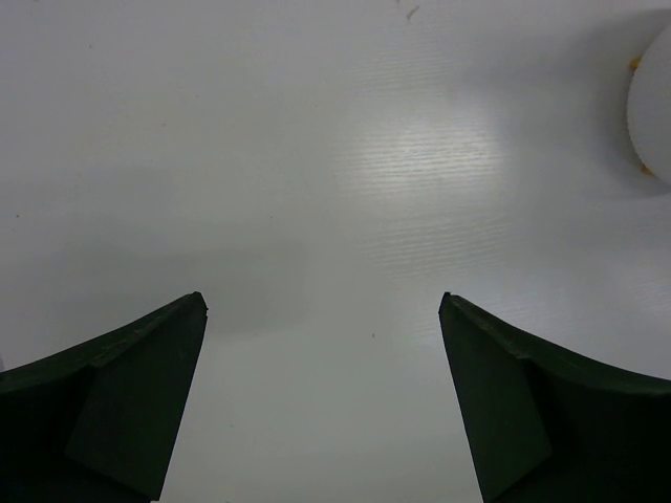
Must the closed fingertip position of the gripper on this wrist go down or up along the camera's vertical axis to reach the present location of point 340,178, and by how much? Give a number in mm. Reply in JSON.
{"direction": "up", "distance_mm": 77}

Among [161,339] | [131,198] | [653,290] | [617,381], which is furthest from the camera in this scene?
[653,290]

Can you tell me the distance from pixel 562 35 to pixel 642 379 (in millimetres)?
344

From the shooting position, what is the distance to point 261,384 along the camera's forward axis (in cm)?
35.3

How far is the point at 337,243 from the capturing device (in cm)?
33.7

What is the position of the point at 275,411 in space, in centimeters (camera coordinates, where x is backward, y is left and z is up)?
(-35.8, 5.6, -14.0)

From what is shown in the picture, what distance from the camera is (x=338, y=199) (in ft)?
1.083

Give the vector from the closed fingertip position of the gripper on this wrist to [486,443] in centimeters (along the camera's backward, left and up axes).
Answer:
(4.4, -4.5, -3.1)

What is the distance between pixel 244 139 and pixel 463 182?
0.179 m

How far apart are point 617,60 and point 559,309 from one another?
21.4 centimetres

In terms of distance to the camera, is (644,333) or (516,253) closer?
(516,253)

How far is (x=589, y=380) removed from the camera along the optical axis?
0.224 feet

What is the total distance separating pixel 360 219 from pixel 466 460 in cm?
25.4

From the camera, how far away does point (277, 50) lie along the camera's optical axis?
305 mm

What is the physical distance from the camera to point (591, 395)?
0.061 metres

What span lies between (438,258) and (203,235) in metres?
0.194

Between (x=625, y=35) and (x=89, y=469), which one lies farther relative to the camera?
(x=625, y=35)

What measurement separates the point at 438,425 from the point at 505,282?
146 mm

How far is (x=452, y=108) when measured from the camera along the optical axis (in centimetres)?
32.6

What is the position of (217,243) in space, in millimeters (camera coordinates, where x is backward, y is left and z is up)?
(-327, 97, 7)

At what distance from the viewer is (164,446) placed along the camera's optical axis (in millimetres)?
116

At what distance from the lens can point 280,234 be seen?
1.084ft

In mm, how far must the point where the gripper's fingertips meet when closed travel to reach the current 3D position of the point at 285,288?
194

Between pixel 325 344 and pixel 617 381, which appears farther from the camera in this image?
pixel 325 344

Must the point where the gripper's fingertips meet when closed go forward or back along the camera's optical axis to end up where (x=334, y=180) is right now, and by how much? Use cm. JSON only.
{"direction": "forward", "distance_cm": 17.8}

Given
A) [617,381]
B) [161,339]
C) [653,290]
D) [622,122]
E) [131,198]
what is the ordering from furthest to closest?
1. [653,290]
2. [622,122]
3. [131,198]
4. [161,339]
5. [617,381]

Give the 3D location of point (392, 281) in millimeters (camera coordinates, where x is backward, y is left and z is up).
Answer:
(-348, -45, -25)
